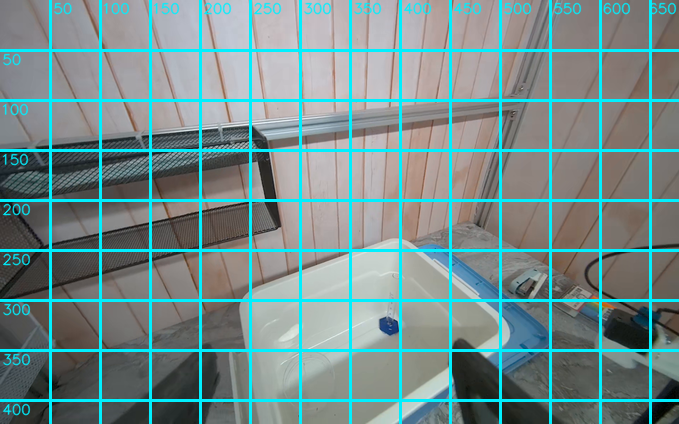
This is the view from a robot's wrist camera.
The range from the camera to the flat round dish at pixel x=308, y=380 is 0.426 m.
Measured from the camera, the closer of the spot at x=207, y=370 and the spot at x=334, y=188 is the spot at x=207, y=370.
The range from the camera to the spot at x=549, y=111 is 0.639 m.
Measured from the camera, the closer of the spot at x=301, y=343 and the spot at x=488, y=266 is the spot at x=301, y=343.
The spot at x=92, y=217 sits 0.395 m from the camera.
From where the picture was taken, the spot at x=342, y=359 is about 0.455 m away.
